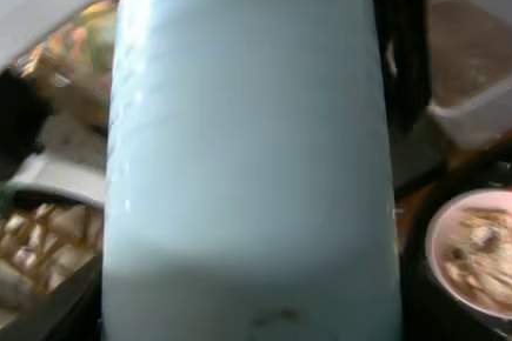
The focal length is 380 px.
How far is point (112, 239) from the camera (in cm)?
8.1
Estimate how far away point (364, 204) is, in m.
0.076
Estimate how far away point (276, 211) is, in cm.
7.0
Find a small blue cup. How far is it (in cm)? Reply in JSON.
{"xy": [250, 129], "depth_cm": 7.4}
